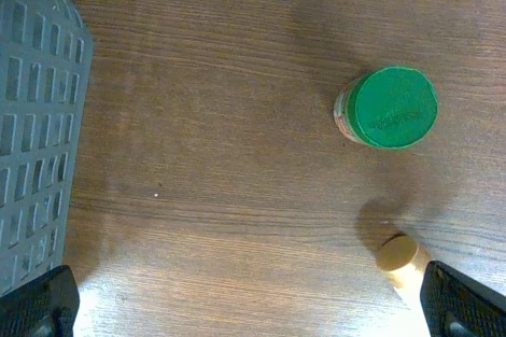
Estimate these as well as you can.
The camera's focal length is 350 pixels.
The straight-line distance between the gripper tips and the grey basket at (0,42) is 21.6 cm.
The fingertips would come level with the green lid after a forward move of 19.9 cm.
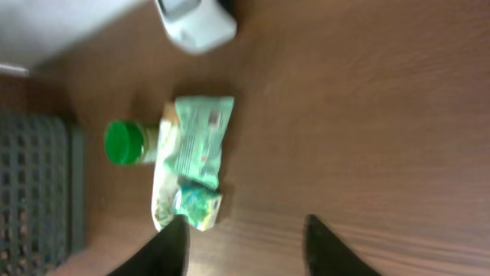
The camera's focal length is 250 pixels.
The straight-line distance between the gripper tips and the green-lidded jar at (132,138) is 31.1 cm.
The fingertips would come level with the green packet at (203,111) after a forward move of 24.3 cm.
